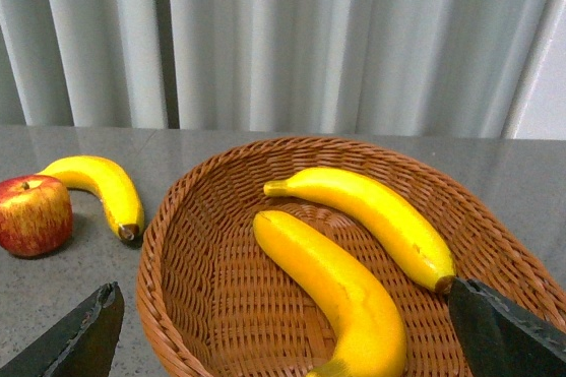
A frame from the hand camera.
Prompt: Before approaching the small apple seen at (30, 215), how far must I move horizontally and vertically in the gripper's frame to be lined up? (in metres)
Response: 0.184 m left; 0.110 m down

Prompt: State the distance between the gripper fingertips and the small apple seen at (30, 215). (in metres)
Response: roughly 0.299 m

